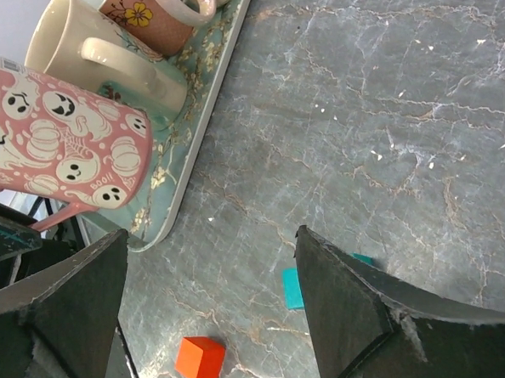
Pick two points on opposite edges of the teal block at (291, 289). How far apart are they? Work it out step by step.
True size: about 2.5 cm
Opposite edges: (287, 268), (295, 308)
Size in the image = sqrt((295 - 287)^2 + (308 - 268)^2) = 41 px
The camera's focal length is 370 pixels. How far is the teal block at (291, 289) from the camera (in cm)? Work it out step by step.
Distance from the camera = focal length * true size / size in the image = 370 * 2.5 / 41 = 22.6 cm
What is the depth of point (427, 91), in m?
0.225
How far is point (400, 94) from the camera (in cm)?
23.7
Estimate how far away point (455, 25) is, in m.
0.223
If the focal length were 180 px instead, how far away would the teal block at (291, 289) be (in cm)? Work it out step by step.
Distance from the camera = focal length * true size / size in the image = 180 * 2.5 / 41 = 11.0 cm
